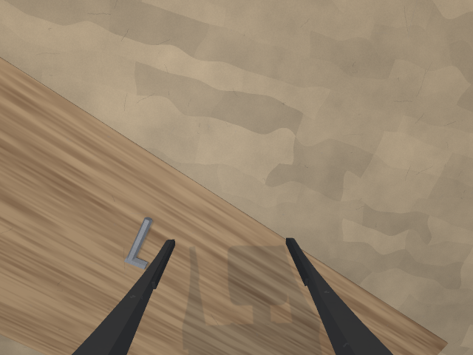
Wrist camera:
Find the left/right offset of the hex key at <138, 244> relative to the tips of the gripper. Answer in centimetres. 8.1 centimetres to the left
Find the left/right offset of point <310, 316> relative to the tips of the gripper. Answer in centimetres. 8.0 centimetres to the right
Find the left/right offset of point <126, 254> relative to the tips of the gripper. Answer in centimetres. 9.7 centimetres to the left
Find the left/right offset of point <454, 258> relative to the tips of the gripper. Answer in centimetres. 22.7 centimetres to the right
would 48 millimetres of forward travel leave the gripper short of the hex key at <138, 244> no
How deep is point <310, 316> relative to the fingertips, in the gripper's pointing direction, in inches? 1.5 inches
